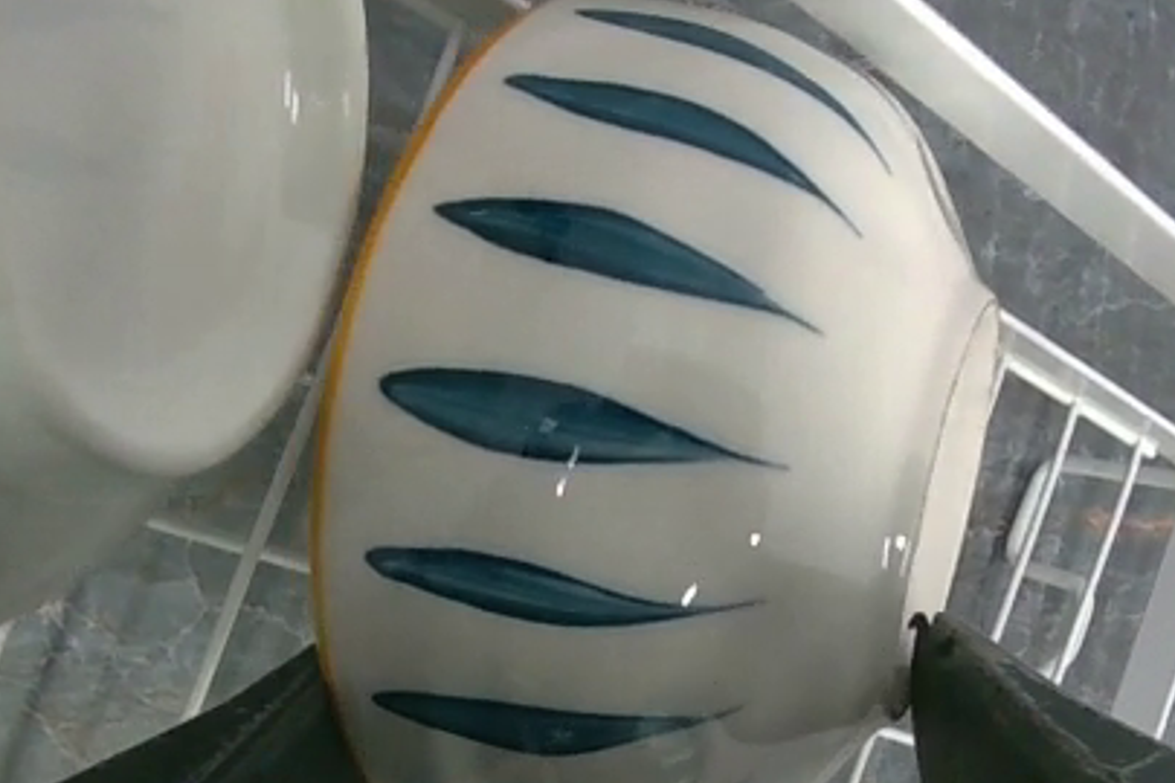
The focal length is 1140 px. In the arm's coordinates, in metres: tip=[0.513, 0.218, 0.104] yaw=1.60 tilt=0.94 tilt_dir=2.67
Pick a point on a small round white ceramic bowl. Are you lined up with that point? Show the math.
Small round white ceramic bowl: pixel (662, 358)
Where the gripper would land, going straight down: (653, 650)
Error right in the image ~ -0.021 m
Error up in the image ~ 0.037 m
Image right, in the arm's axes = (cos(yaw), sin(yaw)) = (cos(1.60), sin(1.60)) = (-0.029, 1.000)
Image up, in the arm's axes = (-sin(yaw), cos(yaw)) = (-1.000, -0.029)
Move = error right * image right + error up * image up = -0.021 * (-0.029, 1.000) + 0.037 * (-1.000, -0.029) = (-0.036, -0.022) m
Goal = tip + move = (0.513, 0.218) + (-0.036, -0.022) = (0.477, 0.196) m
Distance to move = sqrt((-0.036)**2 + (-0.022)**2) = 0.042 m
Lined up (within 0.02 m)? 0.042 >= 0.02, so no
